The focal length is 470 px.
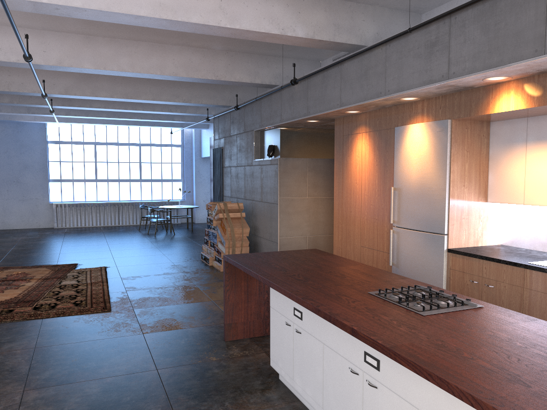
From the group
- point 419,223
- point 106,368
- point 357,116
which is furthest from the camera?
point 357,116

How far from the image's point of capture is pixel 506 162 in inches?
200

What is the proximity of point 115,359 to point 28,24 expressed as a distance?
16.6ft

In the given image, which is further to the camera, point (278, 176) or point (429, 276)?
point (278, 176)

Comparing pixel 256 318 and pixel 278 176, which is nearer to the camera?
pixel 256 318

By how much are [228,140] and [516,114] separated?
731 cm

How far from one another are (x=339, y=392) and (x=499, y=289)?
2.23 m

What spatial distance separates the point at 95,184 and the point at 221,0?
44.1 ft

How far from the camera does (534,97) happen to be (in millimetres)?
4127

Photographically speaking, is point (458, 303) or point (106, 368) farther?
point (106, 368)

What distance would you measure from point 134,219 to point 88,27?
11186 mm

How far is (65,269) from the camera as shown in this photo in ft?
29.4

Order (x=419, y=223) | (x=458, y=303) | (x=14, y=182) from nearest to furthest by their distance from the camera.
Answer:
(x=458, y=303) → (x=419, y=223) → (x=14, y=182)

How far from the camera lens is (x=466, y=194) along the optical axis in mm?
5213

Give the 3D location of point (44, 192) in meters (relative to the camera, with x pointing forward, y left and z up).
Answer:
(16.23, 8.55, 0.79)

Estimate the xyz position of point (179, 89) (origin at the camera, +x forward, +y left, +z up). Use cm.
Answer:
(1063, 257, 282)

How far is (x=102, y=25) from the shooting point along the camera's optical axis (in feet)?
22.2

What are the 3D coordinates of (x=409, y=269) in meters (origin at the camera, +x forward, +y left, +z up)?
(5.68, -1.39, -0.65)

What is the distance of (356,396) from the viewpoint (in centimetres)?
295

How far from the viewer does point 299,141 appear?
8.57 metres

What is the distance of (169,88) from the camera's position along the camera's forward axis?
10.5 meters

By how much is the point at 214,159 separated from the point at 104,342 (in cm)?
737

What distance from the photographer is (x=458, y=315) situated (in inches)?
117
